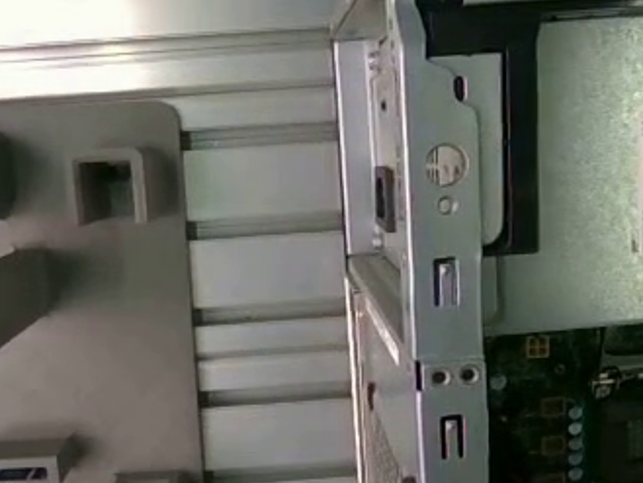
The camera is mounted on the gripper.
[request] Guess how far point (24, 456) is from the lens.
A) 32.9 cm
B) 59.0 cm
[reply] A
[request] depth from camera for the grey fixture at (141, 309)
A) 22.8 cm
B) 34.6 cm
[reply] B
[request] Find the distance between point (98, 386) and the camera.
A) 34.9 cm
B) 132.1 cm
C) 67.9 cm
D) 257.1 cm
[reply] A
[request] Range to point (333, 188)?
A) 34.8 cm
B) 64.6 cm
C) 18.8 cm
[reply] A
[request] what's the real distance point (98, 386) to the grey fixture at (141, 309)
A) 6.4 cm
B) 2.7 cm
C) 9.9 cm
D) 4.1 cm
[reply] D
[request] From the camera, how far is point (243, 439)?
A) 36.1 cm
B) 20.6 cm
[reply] A
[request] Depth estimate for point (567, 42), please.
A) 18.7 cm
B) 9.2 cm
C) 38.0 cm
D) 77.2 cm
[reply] A
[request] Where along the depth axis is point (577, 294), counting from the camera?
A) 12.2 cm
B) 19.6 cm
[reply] B
